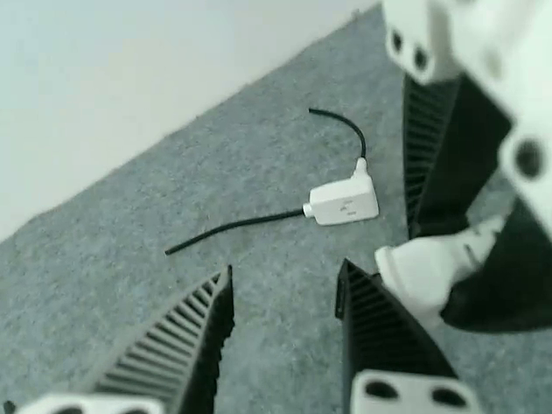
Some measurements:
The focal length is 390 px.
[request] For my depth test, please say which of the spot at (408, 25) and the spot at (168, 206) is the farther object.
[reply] the spot at (168, 206)
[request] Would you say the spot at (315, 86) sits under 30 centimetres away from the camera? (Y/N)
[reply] N
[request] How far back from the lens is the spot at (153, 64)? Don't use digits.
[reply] forty-six centimetres
